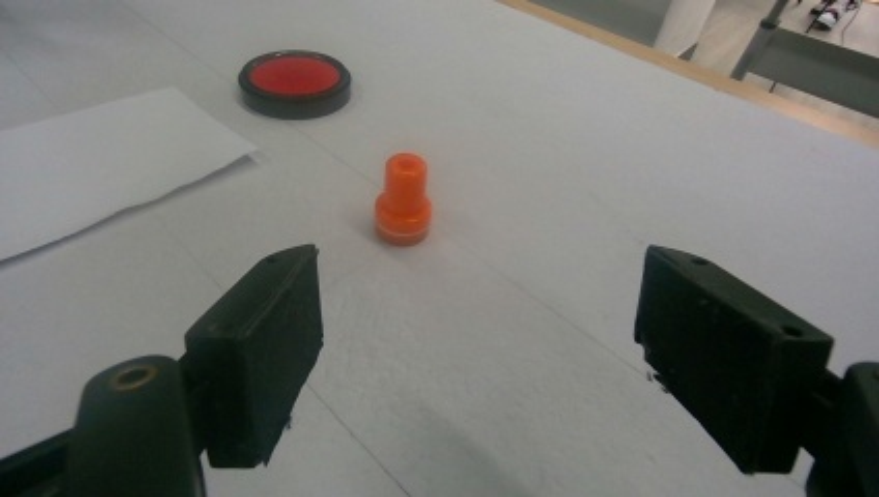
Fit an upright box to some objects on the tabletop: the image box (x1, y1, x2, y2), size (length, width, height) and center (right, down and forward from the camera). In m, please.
1. orange plastic piece: [375, 153, 431, 246]; [0.022, 0.022, 0.037]; [-0.016, -0.018, 0.198] m

